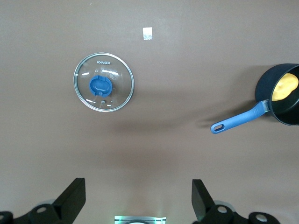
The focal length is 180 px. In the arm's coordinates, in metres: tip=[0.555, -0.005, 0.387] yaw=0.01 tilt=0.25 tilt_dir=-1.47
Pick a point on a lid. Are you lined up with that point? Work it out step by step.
Lid: pixel (103, 82)
Going straight down, the gripper lands at: (144, 90)
Error right in the image ≈ -0.108 m
Error up in the image ≈ 0.034 m
Image right, in the arm's axes = (cos(yaw), sin(yaw)) = (cos(0.01), sin(0.01)) = (1.000, 0.010)
Image up, in the arm's axes = (-sin(yaw), cos(yaw)) = (-0.010, 1.000)
Move = error right × image right + error up × image up = -0.108 × (1.000, 0.010) + 0.034 × (-0.010, 1.000) = (-0.108, 0.033) m
Target = tip + move = (0.555, -0.005) + (-0.108, 0.033) = (0.447, 0.028) m
Distance to move = √((-0.108)² + 0.033²) = 0.113 m
Lined up (within 0.02 m)? 0.113 ≥ 0.02, so no
